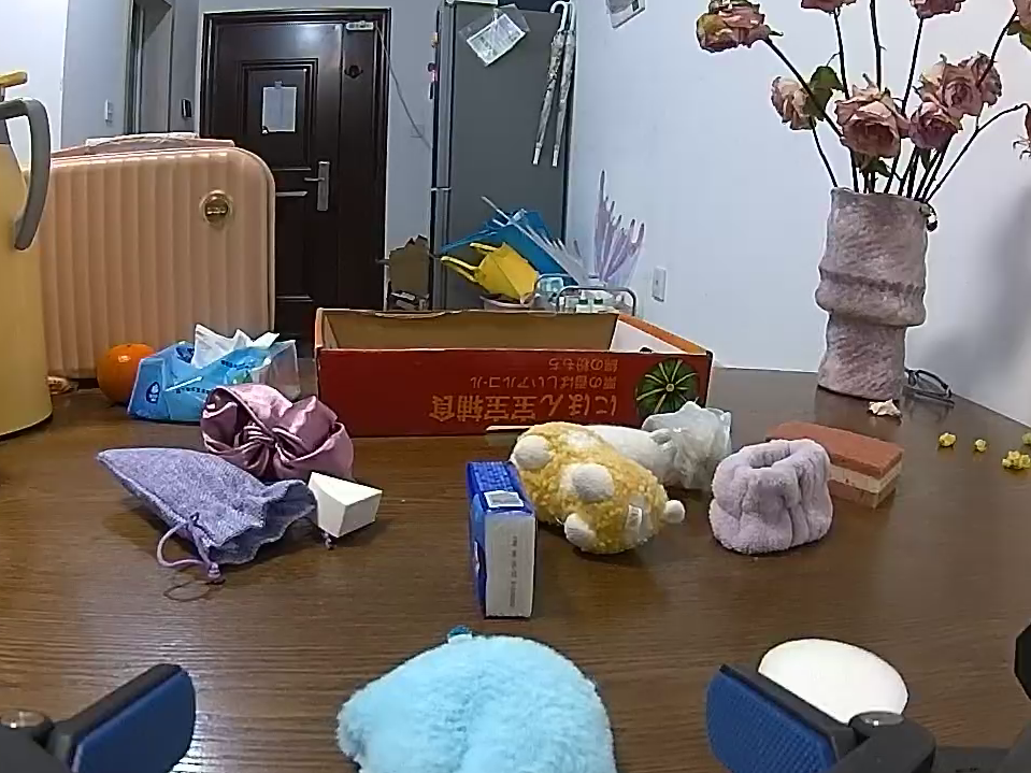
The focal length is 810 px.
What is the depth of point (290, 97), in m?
4.59
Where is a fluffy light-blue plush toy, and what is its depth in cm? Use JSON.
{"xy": [489, 733], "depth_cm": 24.3}
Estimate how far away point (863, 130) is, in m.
0.65
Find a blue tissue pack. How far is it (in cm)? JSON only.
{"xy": [501, 519], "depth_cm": 35.9}
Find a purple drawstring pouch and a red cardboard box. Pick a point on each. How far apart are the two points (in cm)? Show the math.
Purple drawstring pouch: at (215, 505), depth ≈ 42.6 cm
Red cardboard box: at (466, 370), depth ≈ 62.6 cm
Gap in the image plane ≈ 17.1 cm
Depth gap = 62.6 - 42.6 = 20.0 cm
Total distance = √(gap in the image plane² + depth gap²) = √(17.1² + 20.0²) = 26.3 cm
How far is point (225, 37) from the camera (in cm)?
439.7
